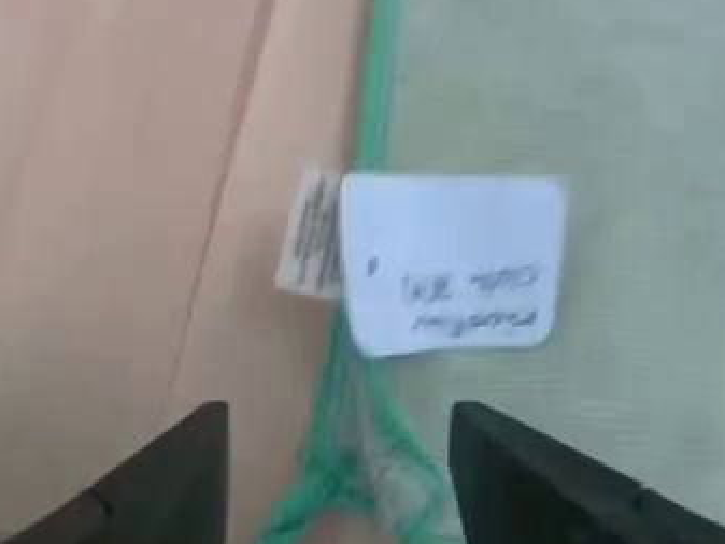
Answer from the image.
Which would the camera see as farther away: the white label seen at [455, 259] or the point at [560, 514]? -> white label seen at [455, 259]
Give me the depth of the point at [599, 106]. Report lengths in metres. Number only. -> 0.18
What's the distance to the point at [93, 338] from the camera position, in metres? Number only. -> 0.14
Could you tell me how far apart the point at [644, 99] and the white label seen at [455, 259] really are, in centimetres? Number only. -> 6
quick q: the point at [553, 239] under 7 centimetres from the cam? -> Nope
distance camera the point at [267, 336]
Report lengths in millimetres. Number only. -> 150
